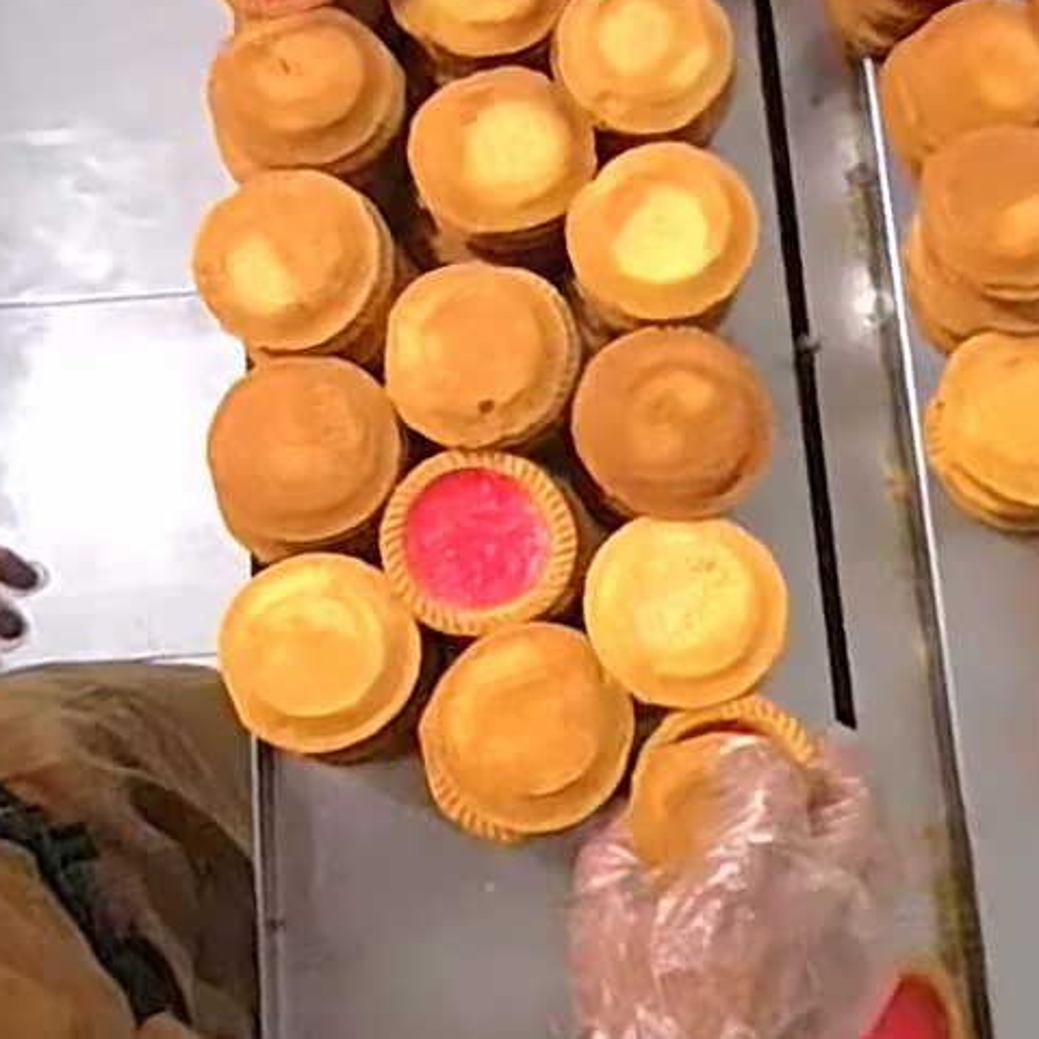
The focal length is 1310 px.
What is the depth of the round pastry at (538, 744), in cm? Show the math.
Edge pixels: (525, 623), (525, 839)
Real size ≈ 7.8 cm
Size in the image = 839 - 623 = 216 px
Depth = focal length · real size / size in the image = 1310 · 7.8 / 216 = 47.3 cm
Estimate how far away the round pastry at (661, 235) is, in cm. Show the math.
Edge pixels: (565, 233), (759, 233)
Real size ≈ 7.5 cm
Size in the image = 759 - 565 = 194 px
Depth = focal length · real size / size in the image = 1310 · 7.5 / 194 = 50.6 cm
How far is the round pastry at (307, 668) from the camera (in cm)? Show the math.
Edge pixels: (216, 653), (423, 653)
Real size ≈ 7.5 cm
Size in the image = 423 - 216 = 207 px
Depth = focal length · real size / size in the image = 1310 · 7.5 / 207 = 47.5 cm
